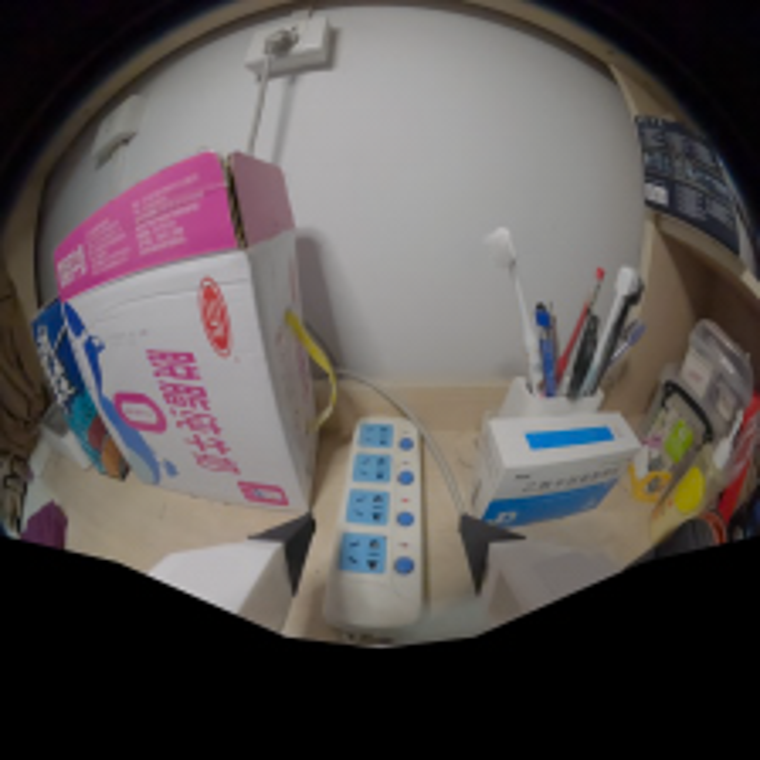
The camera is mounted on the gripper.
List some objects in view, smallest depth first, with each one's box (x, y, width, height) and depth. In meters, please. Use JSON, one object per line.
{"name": "pink and white carton", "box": [54, 153, 262, 359], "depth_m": 0.130}
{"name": "white toothbrush", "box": [485, 227, 58, 167], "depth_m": 0.146}
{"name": "white power strip", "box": [322, 417, 102, 221], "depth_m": 0.168}
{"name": "white and blue box", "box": [472, 414, 169, 112], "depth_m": 0.178}
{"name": "white toothbrush", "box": [580, 268, 61, 129], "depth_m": 0.178}
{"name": "blue pen", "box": [536, 302, 20, 95], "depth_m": 0.181}
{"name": "black marker", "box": [567, 312, 34, 88], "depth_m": 0.187}
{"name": "yellow strap", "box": [285, 309, 51, 122], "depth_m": 0.206}
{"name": "white pen holder", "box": [499, 377, 105, 40], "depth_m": 0.233}

